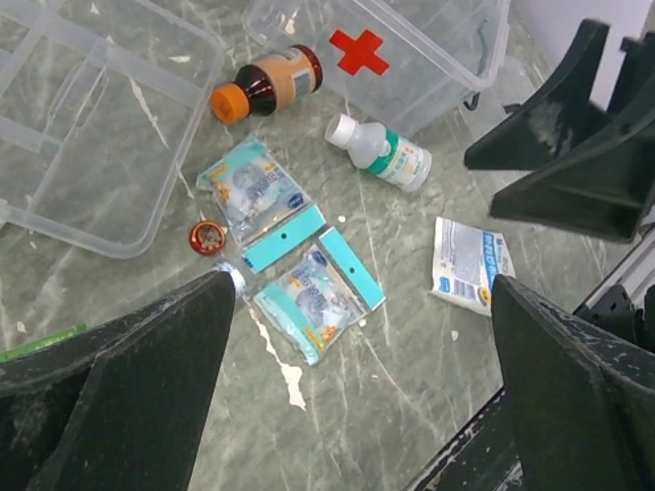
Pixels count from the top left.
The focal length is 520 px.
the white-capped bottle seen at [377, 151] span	10.3 centimetres
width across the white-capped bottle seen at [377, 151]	4.1 centimetres
